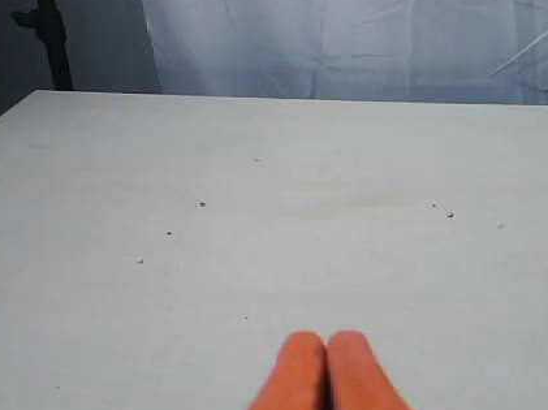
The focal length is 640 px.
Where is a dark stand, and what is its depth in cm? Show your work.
Pixel: (44, 8)
Opposite edges: (11, 18), (56, 7)
Size in pixels = sqrt((56 - 11)**2 + (18 - 7)**2) = 46 px
True size ~ 4.9 cm
Depth = focal length * true size / size in pixels = 640 * 4.9 / 46 = 68.2 cm
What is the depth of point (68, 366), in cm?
36.8
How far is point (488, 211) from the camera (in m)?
0.49
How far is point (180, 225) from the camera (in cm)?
49.1
